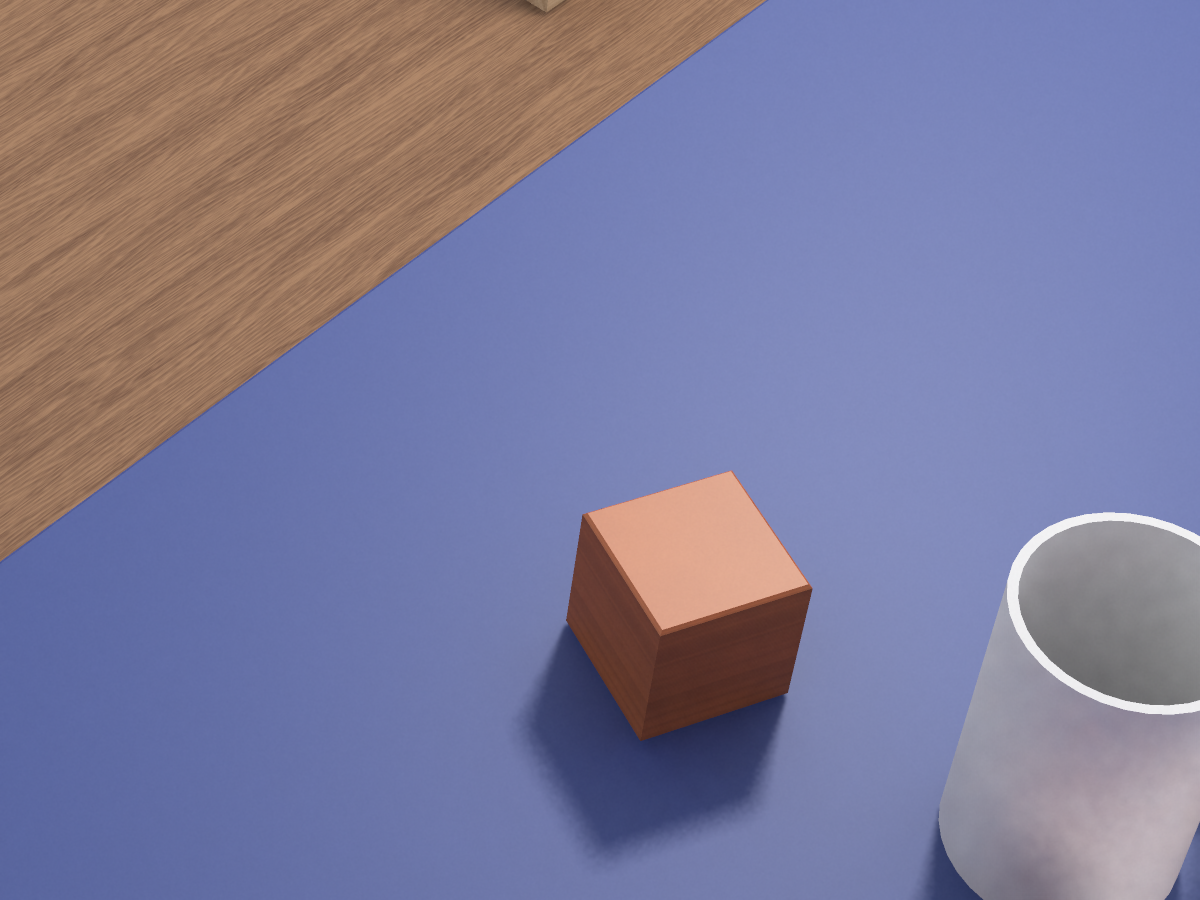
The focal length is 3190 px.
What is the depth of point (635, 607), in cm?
89.1
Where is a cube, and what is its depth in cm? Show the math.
Pixel: (687, 604)
Edge pixels: (653, 493), (725, 712)
Apparent size = √((725 − 653)² + (712 − 493)²) = 231 px
Actual size ≈ 6.7 cm
Distance = focal length × actual size ÷ apparent size = 3190 × 6.7 ÷ 231 = 92.5 cm
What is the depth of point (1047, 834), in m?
0.857
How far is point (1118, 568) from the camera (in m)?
0.874
